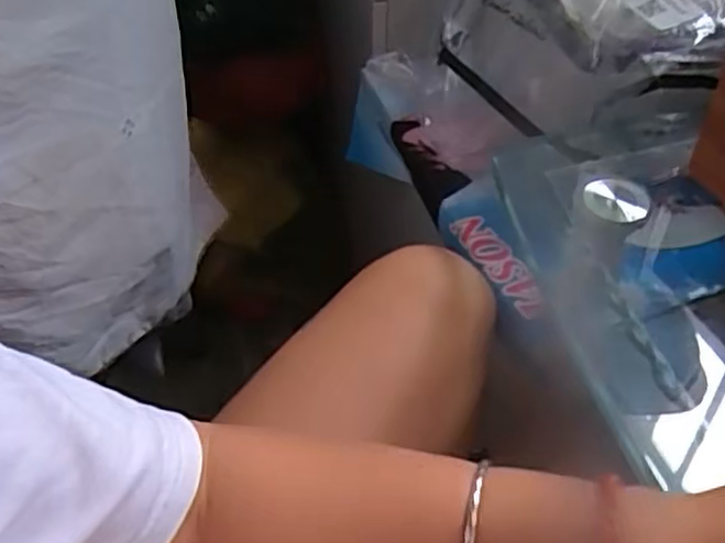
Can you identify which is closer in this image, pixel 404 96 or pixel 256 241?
pixel 404 96

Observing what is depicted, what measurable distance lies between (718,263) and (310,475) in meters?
0.409

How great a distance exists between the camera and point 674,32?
0.517 m

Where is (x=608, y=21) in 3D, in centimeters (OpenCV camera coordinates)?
(19.7, -20.0, 54.9)

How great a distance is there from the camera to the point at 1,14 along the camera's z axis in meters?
0.412

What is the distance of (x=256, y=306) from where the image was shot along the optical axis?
1.162 meters

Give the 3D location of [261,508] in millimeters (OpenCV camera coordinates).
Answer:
(-44, 103, 338)

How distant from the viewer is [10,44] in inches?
16.78

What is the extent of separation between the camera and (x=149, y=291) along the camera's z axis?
705 mm

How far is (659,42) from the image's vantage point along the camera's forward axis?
0.524m

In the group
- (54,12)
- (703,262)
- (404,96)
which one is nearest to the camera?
(54,12)

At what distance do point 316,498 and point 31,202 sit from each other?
0.977 feet

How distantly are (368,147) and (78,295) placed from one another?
1.204 ft

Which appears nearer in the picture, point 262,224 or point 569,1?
point 569,1

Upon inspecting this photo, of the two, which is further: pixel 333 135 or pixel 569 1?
pixel 333 135

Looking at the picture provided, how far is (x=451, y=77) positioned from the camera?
0.628 m

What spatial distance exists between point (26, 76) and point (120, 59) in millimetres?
99

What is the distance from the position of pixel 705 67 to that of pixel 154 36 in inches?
17.71

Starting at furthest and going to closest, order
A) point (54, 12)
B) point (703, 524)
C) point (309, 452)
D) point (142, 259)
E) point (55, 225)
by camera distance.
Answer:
1. point (142, 259)
2. point (55, 225)
3. point (54, 12)
4. point (309, 452)
5. point (703, 524)

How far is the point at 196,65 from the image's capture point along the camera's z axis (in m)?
0.970

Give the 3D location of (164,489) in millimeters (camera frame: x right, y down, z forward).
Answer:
(-81, 89, 316)

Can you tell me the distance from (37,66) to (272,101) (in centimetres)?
57.5

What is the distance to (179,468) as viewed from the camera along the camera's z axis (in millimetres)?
324
